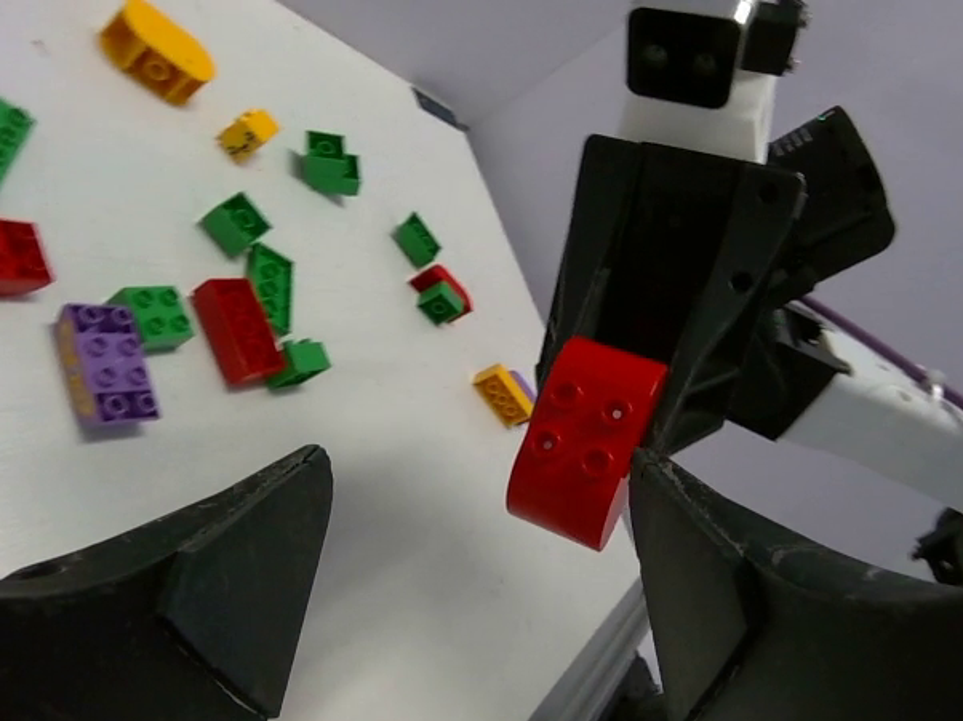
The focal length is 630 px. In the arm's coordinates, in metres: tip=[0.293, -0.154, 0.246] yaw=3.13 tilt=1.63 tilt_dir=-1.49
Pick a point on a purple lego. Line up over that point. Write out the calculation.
Purple lego: at (98, 336)
Where the gripper would land: (10, 675)
Offset right in the image ≈ -0.051 m (measured in the arm's xy plane; from this camera angle, the point appears right of the landing spot)
Offset up in the image ≈ 0.139 m
Image right, in the arm's axes = (cos(yaw), sin(yaw)) = (cos(3.13), sin(3.13)) = (-1.000, 0.012)
Image up, in the arm's axes = (-sin(yaw), cos(yaw)) = (-0.012, -1.000)
Move = offset right · image right + offset up · image up = -0.051 · (-1.000, 0.012) + 0.139 · (-0.012, -1.000) = (0.049, -0.140) m
New position = tip + move = (0.293, -0.154) + (0.049, -0.140) = (0.342, -0.294) m
Length of the move = √(0.049² + (-0.140)²) = 0.148 m
Lined up already (within 0.02 m)? 0.148 ≥ 0.02, so no
